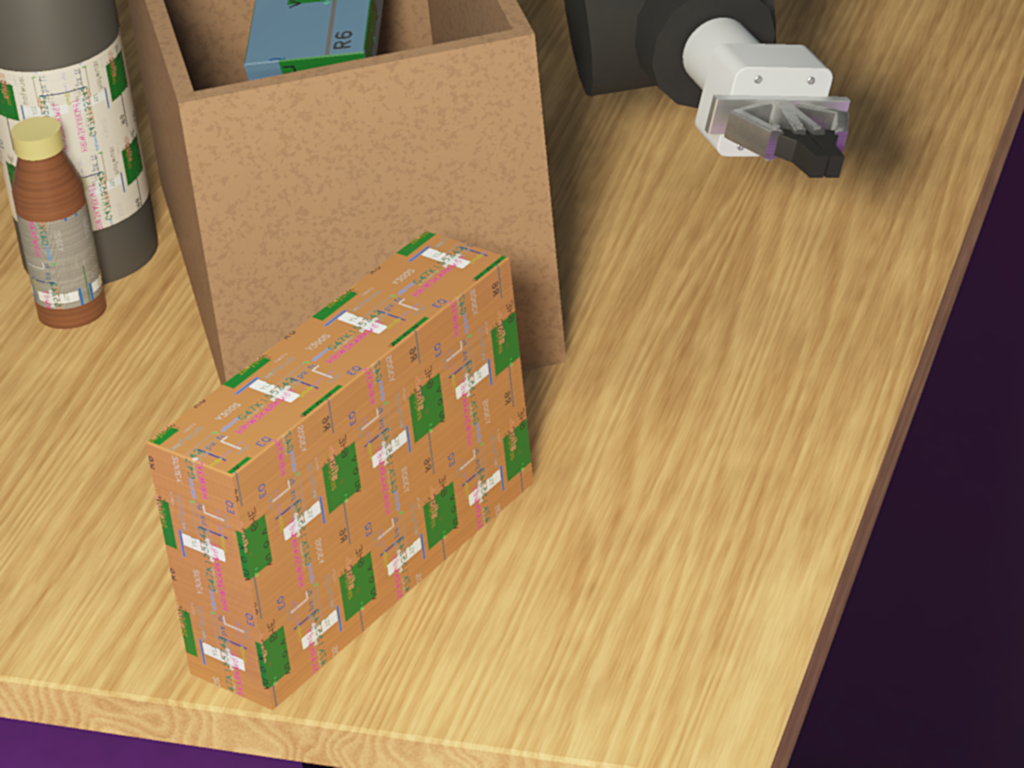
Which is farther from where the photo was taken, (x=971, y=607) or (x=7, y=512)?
(x=971, y=607)

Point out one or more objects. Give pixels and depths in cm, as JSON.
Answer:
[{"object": "bottle", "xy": [55, 227], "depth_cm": 188.8}]

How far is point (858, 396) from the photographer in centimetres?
179.4

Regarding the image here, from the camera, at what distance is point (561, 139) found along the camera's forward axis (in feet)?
6.780

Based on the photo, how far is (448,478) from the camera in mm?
1681

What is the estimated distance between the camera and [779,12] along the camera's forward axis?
2185 millimetres

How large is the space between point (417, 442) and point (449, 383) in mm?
36

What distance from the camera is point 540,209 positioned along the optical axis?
1.788 metres

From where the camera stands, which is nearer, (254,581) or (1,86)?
(254,581)

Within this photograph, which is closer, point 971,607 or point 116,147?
point 116,147

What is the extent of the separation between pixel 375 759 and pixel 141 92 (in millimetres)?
719

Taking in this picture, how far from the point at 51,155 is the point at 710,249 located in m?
0.408

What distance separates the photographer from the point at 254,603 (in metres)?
1.570

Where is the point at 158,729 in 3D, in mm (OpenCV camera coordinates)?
(-185, 181, 1638)

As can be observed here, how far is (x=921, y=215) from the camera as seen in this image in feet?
6.394

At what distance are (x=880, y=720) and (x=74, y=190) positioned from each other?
3.577 feet

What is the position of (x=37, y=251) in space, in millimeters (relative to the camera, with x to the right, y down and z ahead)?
(-289, -81, 1900)

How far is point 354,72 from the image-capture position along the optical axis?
1.712m
